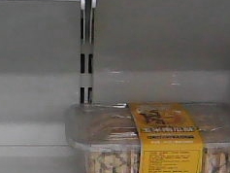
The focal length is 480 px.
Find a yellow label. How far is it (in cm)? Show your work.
Location: (159, 151)
Edges: (140, 155), (203, 149)
Span in the image = √((203 − 140)² + (155 − 149)²) = 63 px
True span ≈ 7.3 cm
Depth = focal length × true span / span in the image = 480 × 7.3 / 63 = 55.6 cm
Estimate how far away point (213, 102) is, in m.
0.70
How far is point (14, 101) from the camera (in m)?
0.69
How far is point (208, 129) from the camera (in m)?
0.59
